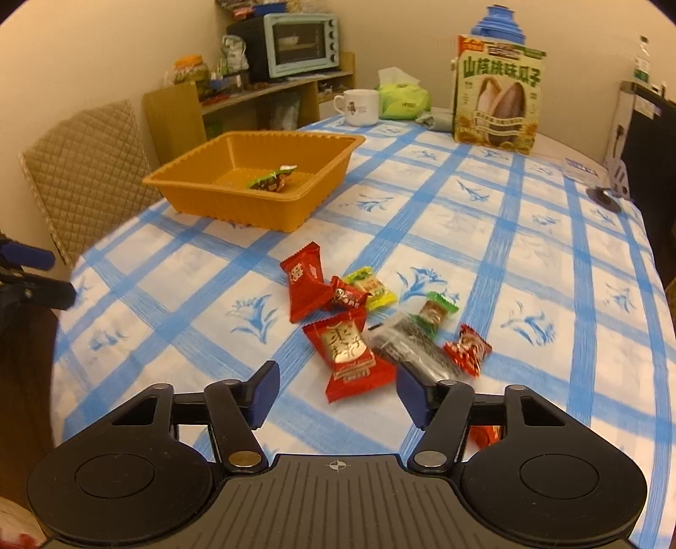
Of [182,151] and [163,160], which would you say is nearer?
[182,151]

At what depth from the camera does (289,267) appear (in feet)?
0.961

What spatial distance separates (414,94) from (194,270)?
2.300 ft

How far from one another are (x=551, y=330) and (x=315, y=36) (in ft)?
5.003

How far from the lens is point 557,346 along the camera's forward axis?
0.237 metres

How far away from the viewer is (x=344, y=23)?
3.695 ft

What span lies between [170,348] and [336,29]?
62.36 inches

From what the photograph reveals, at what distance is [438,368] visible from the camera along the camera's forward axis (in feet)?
0.690

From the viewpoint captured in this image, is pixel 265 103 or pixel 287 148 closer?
pixel 287 148

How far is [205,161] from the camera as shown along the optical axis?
18.61 inches

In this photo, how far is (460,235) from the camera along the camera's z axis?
0.355m

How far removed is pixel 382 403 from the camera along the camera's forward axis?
0.217 m

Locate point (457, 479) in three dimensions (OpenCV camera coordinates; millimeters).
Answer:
(24, 37, 51)

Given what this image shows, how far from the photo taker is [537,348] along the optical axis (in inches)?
9.37

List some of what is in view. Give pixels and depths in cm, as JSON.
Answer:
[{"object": "orange tray", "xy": [237, 207], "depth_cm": 35.9}, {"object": "dark packet", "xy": [405, 346], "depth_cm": 22.4}, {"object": "red packet", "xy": [304, 291], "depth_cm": 27.1}, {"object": "gold label", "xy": [347, 354], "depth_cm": 21.5}]

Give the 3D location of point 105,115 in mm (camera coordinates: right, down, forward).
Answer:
(-754, -573, 696)

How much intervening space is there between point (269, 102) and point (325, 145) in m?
1.167

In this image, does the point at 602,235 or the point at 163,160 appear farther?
the point at 163,160
